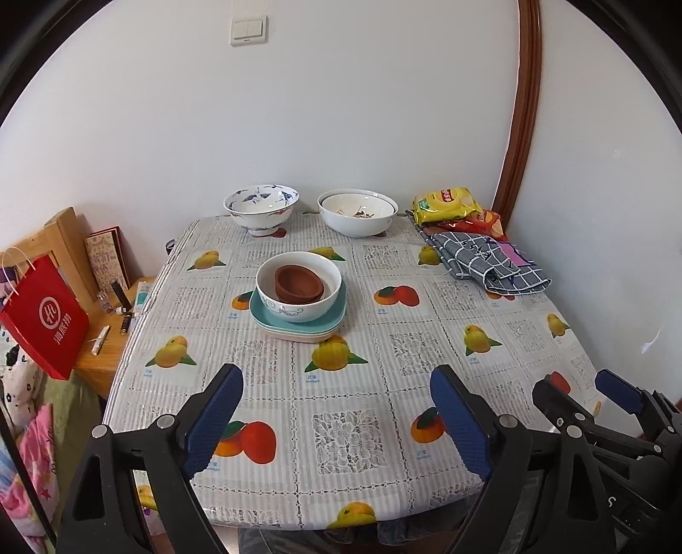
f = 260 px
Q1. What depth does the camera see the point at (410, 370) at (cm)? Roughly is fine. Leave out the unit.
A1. 35

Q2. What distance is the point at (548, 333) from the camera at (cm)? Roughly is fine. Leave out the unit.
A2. 41

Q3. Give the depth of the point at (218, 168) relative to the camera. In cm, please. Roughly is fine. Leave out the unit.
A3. 59

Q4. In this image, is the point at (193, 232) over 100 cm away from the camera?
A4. no

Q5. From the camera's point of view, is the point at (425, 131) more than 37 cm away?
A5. yes

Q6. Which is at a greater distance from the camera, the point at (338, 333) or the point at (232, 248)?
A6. point at (232, 248)

